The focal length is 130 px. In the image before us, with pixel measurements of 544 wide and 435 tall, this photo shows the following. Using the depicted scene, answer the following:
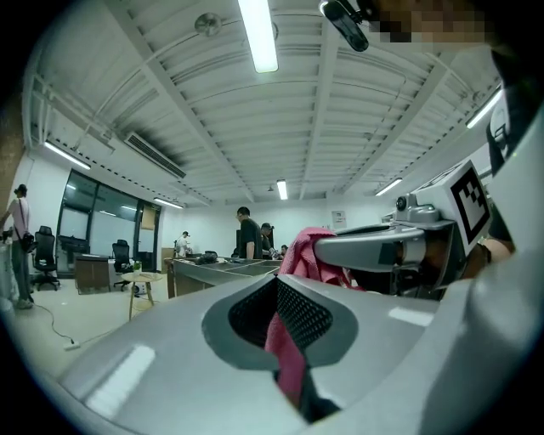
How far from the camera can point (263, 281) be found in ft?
0.296

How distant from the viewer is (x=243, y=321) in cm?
6.6

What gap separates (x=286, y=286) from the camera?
0.089m

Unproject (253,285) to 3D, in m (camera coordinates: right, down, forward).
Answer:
(-0.013, 0.050, 0.082)

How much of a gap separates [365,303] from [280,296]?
6.7cm

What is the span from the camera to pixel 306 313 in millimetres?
69

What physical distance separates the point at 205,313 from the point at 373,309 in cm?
8.7

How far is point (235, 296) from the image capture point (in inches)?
2.65

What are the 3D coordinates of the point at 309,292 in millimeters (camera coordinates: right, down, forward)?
(24, 51, 74)

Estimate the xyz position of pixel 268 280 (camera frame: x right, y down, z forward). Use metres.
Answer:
(-0.004, 0.052, 0.093)

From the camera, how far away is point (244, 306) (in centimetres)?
6.7

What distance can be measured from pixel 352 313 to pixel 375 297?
2.3 cm

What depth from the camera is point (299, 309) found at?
0.076m

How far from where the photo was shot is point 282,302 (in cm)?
9.5

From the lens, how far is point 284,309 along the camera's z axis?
9.2cm
